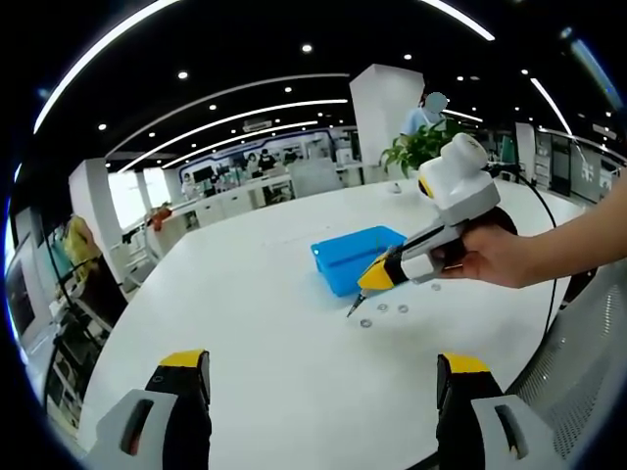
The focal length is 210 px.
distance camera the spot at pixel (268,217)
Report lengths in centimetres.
Estimated at 85.9 centimetres.
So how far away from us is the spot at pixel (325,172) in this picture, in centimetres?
About 173.6 centimetres from the camera.
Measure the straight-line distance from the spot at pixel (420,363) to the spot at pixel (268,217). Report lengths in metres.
My estimate is 0.803 metres.
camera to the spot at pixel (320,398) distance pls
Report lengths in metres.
0.182 metres or so.
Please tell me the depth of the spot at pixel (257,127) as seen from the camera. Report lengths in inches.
177.0 inches, roughly.
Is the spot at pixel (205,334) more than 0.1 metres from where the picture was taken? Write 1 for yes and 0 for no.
1
